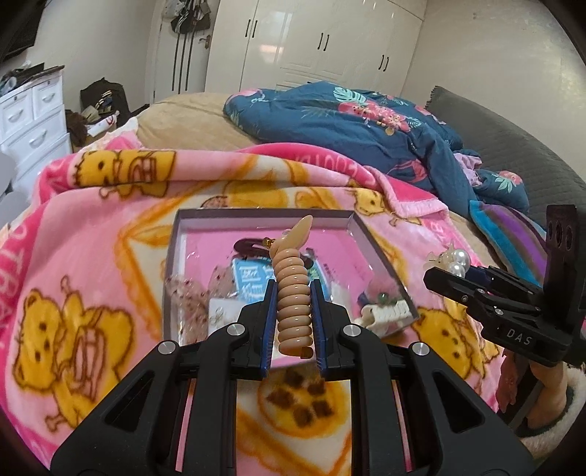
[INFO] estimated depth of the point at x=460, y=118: 134.1 cm.
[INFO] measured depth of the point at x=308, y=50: 186.3 cm.
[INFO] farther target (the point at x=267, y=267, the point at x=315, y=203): The point at x=315, y=203.
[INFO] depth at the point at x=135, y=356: 16.9 cm.
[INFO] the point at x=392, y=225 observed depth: 45.1 cm.
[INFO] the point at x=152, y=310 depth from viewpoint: 21.6 cm.
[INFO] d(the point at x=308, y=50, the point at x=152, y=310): 268.5 cm.
